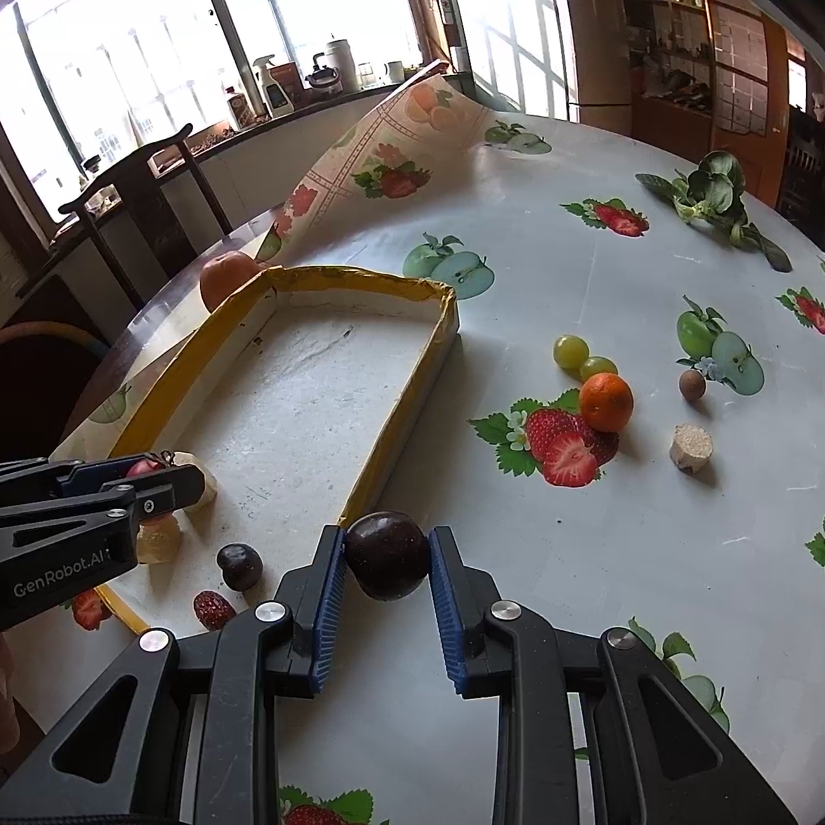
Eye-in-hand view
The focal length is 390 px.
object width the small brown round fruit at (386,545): 1.0 inches.
